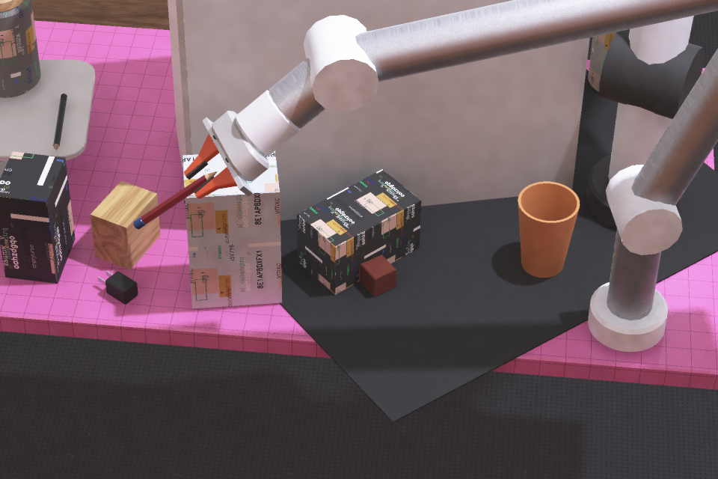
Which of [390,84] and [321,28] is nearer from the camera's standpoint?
[321,28]

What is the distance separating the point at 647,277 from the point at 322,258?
14.18 inches

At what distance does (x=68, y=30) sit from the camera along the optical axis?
8.224 ft

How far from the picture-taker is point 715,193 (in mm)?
2283

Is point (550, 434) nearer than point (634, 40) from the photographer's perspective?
No

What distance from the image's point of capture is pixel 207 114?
2.115 m

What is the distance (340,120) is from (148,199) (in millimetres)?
235

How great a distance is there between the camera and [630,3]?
180.5cm

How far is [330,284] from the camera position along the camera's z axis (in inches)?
84.59

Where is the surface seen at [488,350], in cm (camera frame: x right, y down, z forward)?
(14.1, 12.1, 209.1)

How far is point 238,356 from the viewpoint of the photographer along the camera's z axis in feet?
10.892

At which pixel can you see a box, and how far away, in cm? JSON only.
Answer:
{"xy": [357, 230], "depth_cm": 212.0}

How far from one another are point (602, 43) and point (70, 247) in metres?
0.697

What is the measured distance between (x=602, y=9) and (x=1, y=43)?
77.1 cm

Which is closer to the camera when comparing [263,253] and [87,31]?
[263,253]

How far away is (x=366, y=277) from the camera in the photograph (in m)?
2.146

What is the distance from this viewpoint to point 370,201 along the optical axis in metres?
2.154

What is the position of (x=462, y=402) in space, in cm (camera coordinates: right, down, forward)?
(17.5, 27.5, 324.8)
